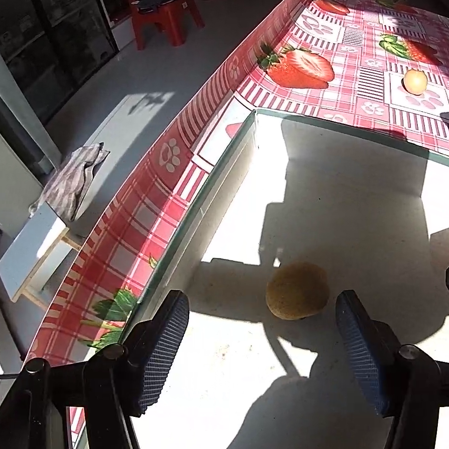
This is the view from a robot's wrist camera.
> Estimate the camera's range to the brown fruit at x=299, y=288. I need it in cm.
Roughly 11.6 centimeters.
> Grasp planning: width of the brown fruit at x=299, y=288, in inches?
Roughly 1.1 inches.
